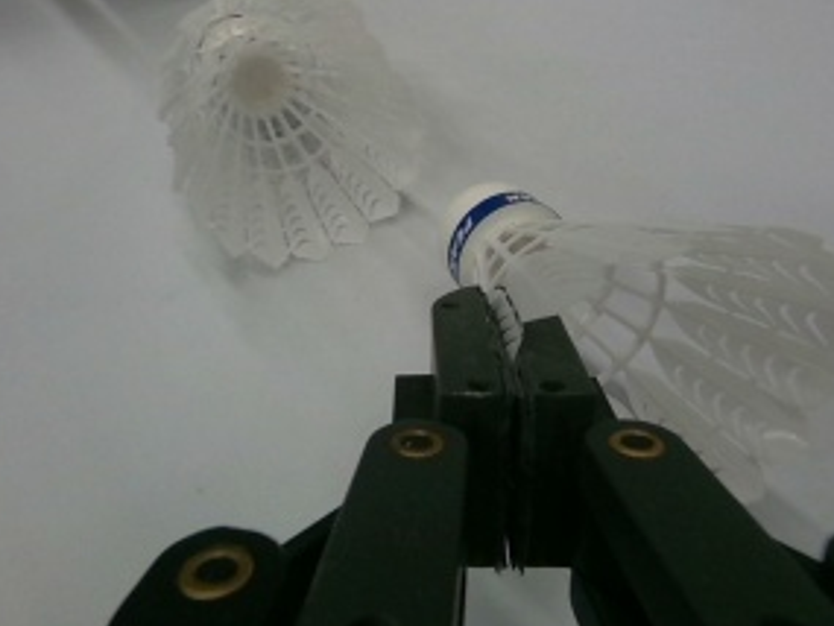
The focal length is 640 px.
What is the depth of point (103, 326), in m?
0.175
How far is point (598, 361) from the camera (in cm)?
11.2
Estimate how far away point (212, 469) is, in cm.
14.6
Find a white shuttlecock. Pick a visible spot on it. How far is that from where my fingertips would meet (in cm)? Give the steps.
Where the fingertips would meet: pixel (482, 337), depth ≈ 11.2 cm
White shuttlecock: pixel (288, 112), depth ≈ 18.4 cm
Ahead = object depth − fingertip depth = 18.4 − 11.2 = 7.2 cm
Right of the fingertips ≈ -5.0 cm
Down from the fingertips ≈ -6.1 cm
Distance = √(ahead² + right² + down²) = √(7.2² + (-5.0)² + (-6.1)²) = 10.7 cm
